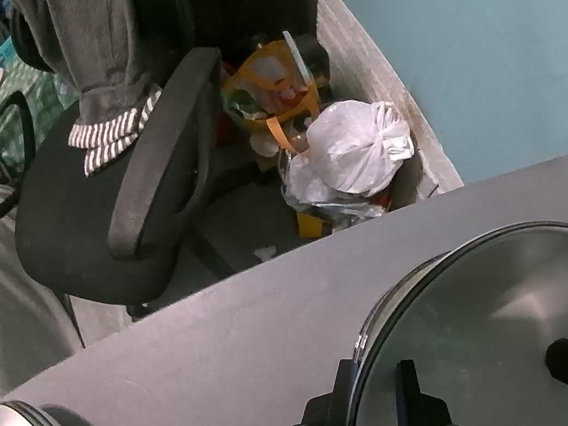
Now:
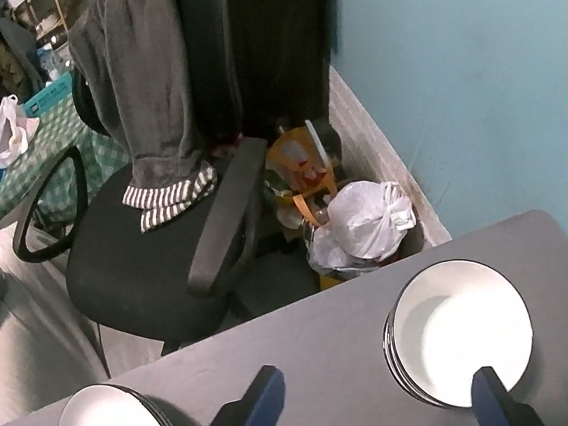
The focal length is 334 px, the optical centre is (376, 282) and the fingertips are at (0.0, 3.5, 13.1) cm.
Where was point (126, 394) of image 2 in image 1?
[28, 418]
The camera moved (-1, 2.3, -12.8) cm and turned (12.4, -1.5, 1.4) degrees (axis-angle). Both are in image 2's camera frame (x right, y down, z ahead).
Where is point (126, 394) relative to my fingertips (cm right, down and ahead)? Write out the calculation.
Same point in image 1: (28, 418)
Lens distortion: too large to triangulate
Depth ≈ 22.8 cm
Right of the camera ≈ -22.8 cm
Down from the camera ≈ 10.2 cm
Offset = (right, down, depth) − fingertips = (-22.8, 10.2, 22.8) − (0.0, 3.5, 13.1) = (-22.8, 6.7, 9.7) cm
If I closed now, would that point be between the fingertips? no
